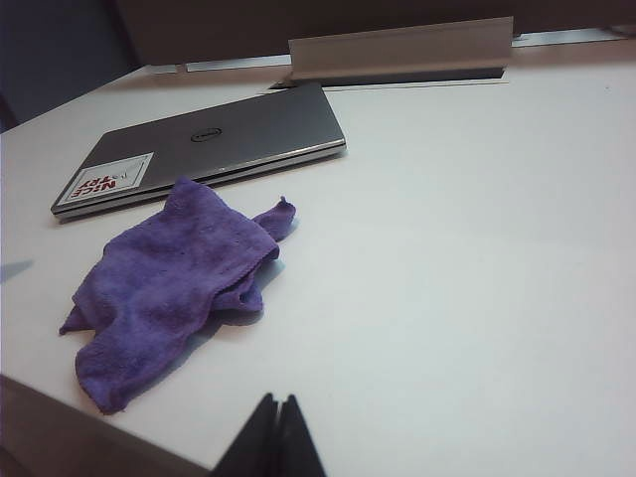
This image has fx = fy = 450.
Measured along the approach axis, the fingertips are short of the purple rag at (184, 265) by twenty-three centimetres.
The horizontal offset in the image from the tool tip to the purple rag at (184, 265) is eleven centimetres to the left.
